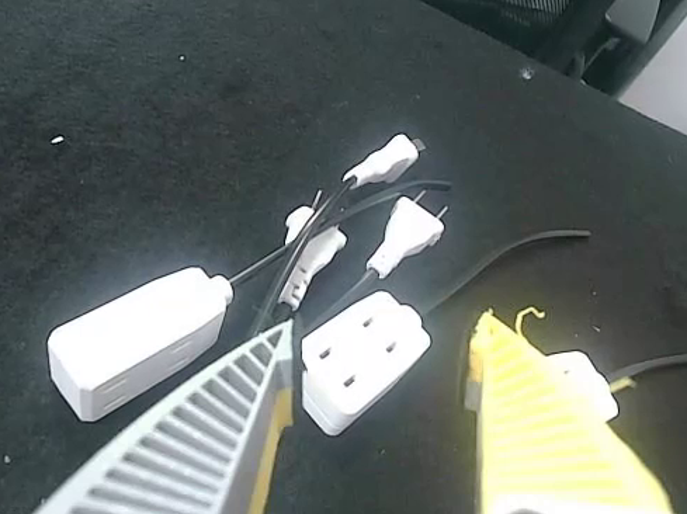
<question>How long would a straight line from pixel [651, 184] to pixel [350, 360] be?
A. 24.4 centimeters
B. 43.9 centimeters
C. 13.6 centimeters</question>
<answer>A.</answer>
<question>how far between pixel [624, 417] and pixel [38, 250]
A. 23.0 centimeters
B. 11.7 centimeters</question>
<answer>A.</answer>
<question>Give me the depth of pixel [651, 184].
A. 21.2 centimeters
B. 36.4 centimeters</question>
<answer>B.</answer>
